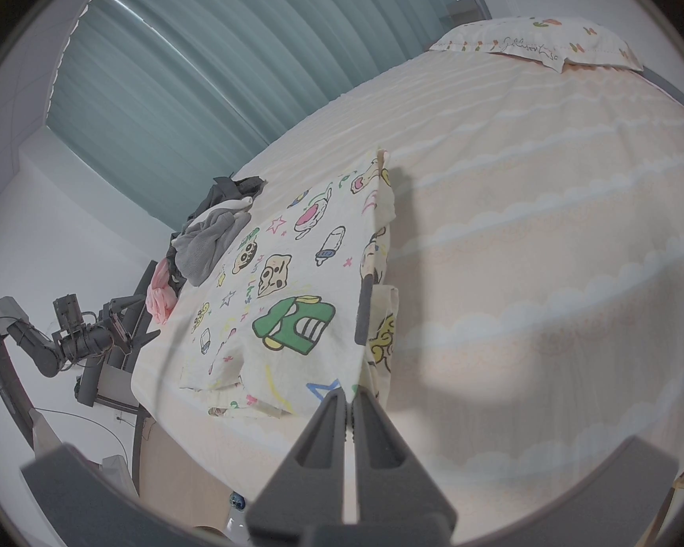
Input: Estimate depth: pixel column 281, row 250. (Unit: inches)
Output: 7.5in
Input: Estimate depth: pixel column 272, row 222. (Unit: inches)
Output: 9.1in
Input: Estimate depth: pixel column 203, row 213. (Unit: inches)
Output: 19.1in
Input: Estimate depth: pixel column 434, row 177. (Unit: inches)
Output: 7.4in
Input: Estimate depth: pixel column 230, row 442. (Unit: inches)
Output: 5.8in
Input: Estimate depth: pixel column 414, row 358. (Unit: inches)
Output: 4.5in
